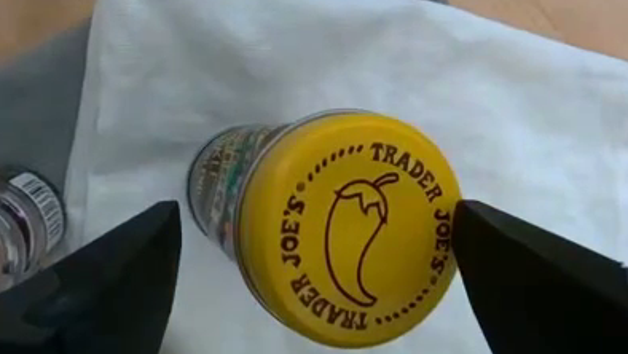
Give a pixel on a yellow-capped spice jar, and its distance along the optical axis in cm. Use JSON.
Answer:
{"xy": [359, 227], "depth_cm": 9.8}

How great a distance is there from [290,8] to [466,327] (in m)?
0.145

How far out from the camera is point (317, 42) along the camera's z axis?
0.195 meters

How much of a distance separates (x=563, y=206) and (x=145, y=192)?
173 mm

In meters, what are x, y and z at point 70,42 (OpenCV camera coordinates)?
(-0.089, -0.049, 0.179)

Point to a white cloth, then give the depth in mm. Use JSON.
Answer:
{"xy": [238, 27], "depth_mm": 184}

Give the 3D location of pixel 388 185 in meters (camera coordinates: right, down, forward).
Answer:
(0.014, 0.001, 0.100)

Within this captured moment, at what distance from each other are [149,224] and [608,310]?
7.0 cm

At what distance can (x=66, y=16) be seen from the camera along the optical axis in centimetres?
19.3

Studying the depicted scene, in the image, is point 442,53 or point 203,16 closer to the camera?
point 203,16

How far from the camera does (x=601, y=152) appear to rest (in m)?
0.233

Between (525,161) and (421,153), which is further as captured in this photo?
(525,161)

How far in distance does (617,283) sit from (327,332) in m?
0.047

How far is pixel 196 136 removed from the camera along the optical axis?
0.195 meters

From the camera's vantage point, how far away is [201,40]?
182 mm

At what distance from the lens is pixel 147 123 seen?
18.7cm

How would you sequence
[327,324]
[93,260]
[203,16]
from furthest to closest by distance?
[203,16] > [327,324] > [93,260]

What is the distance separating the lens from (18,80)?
0.177 m

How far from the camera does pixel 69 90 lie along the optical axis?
18.4cm
